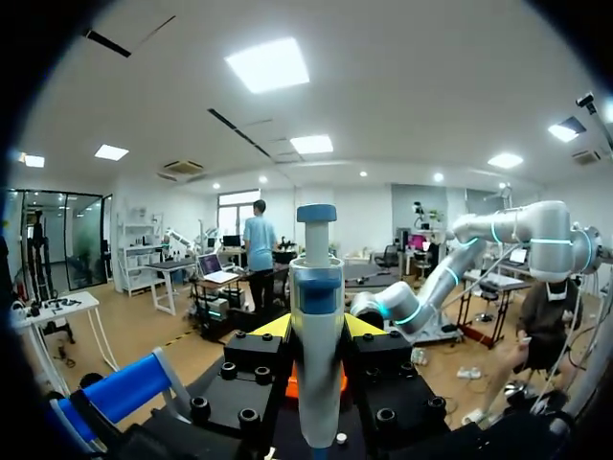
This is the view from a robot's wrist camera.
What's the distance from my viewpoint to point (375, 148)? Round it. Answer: 10 ft
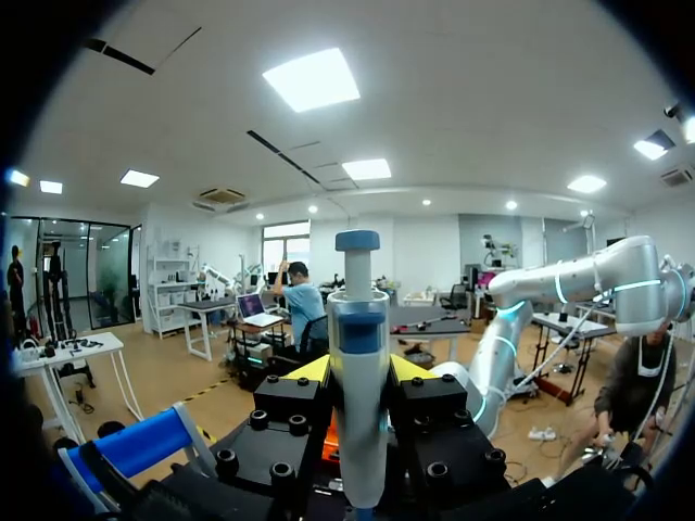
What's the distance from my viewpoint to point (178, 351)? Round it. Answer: 8 ft
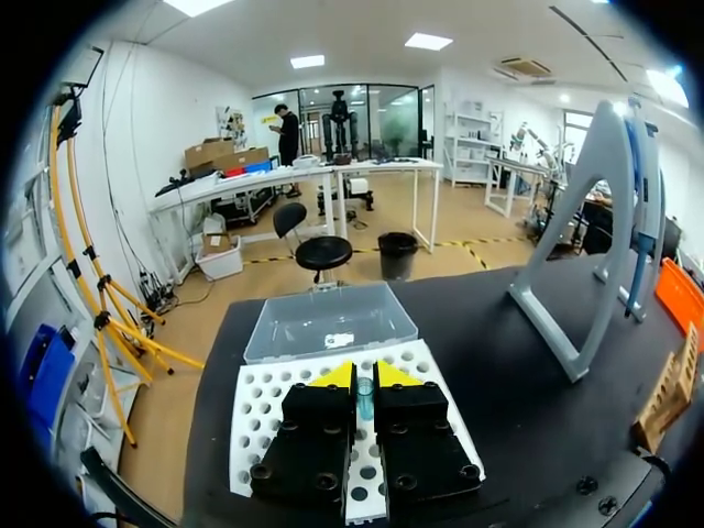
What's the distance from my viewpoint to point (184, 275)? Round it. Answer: 6 ft
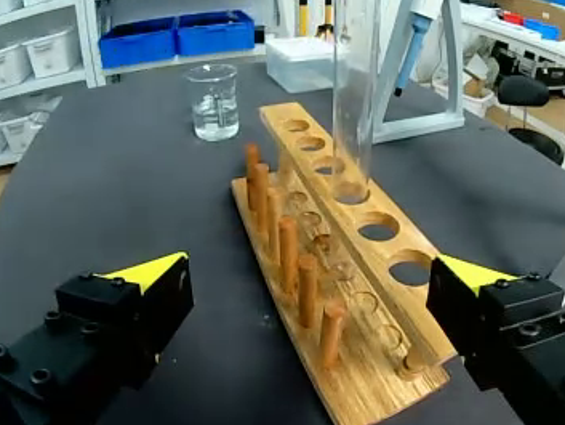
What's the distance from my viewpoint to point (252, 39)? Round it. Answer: 5 ft
